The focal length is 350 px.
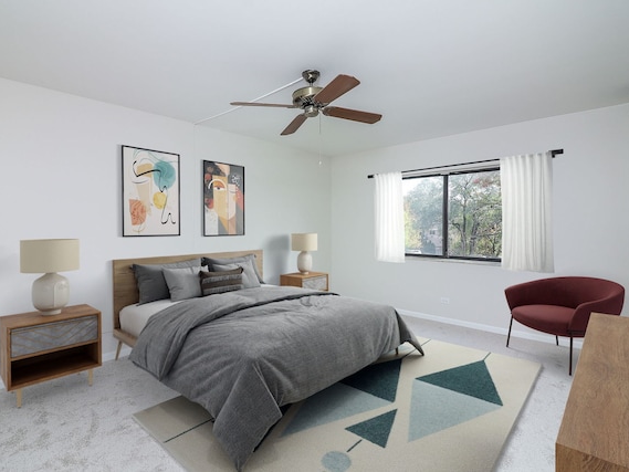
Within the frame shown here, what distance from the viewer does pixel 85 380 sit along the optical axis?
2.93 metres

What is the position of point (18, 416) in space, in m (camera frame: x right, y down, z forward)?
(-2.06, 1.25, 2.37)

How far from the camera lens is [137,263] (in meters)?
3.59

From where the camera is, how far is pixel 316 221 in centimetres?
575

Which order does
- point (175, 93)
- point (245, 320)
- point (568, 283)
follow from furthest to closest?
point (568, 283), point (175, 93), point (245, 320)

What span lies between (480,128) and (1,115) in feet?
15.9

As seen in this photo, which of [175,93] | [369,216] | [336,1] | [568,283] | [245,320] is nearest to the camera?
[336,1]

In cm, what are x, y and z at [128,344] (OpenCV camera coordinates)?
(-168, 98, 312)

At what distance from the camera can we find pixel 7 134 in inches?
110

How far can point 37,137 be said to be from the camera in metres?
2.95

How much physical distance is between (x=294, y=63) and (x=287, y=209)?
281 centimetres

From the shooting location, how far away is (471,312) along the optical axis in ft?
15.0

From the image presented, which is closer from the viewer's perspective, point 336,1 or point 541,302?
point 336,1

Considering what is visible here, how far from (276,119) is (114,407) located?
309 cm

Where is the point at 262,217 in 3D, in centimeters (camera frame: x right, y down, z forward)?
(-73, -26, 488)

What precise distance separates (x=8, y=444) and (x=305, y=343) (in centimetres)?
189

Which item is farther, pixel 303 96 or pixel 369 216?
pixel 369 216

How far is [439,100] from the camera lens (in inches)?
134

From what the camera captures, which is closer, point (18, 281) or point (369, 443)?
point (369, 443)

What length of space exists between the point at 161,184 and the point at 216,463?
2833 mm

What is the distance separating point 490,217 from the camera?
454cm

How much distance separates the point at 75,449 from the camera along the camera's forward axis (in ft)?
6.62

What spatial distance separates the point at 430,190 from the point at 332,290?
7.37ft
